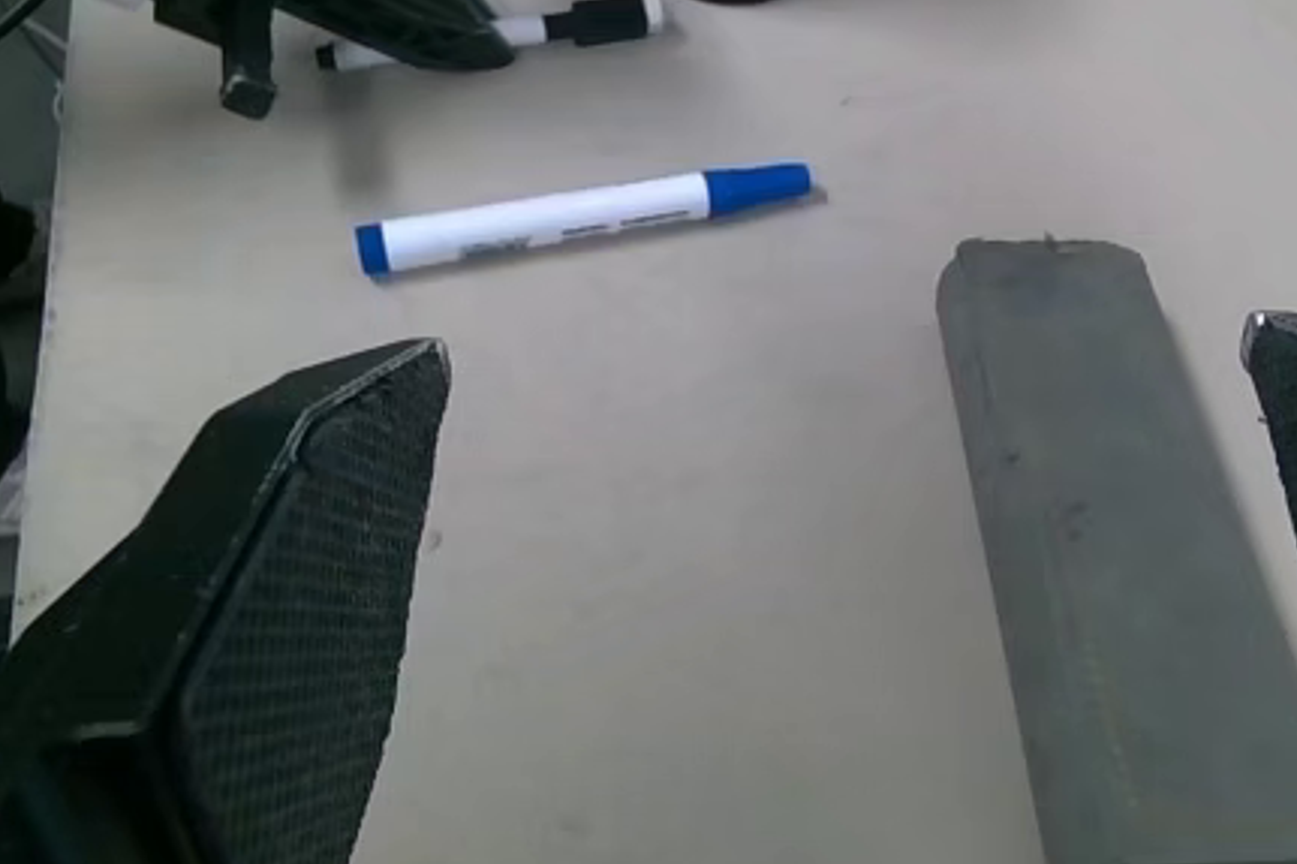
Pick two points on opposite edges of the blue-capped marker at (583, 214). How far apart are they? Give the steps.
Physical size: about 12.6 cm
Endpoints: (360, 252), (811, 177)
Apparent size = sqrt((811 - 360)^2 + (252 - 177)^2) = 457 px
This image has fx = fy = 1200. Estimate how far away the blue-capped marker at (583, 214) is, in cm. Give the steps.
Distance = focal length * physical size / apparent size = 1200 * 12.6 / 457 = 33.1 cm
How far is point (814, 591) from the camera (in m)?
0.263
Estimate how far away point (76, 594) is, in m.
0.063
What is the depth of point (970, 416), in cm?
28.7
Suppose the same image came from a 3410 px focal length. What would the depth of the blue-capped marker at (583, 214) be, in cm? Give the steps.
Distance = focal length * physical size / apparent size = 3410 * 12.6 / 457 = 94.0 cm
